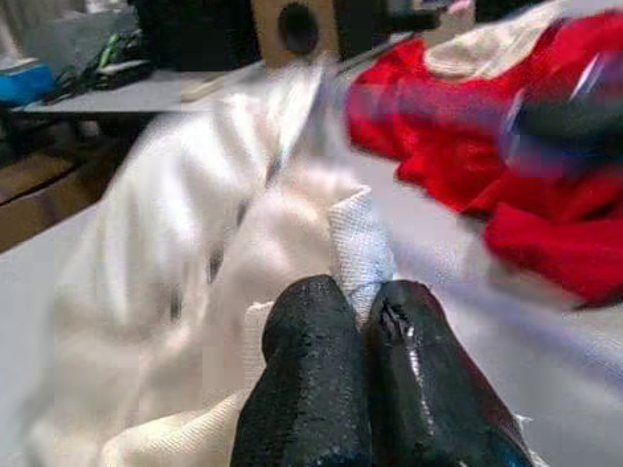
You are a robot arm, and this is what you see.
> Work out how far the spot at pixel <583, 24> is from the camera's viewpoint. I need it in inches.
19.0
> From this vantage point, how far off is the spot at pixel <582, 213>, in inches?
16.0
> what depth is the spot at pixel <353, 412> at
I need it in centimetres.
6.2
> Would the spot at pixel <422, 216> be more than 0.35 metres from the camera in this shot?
yes
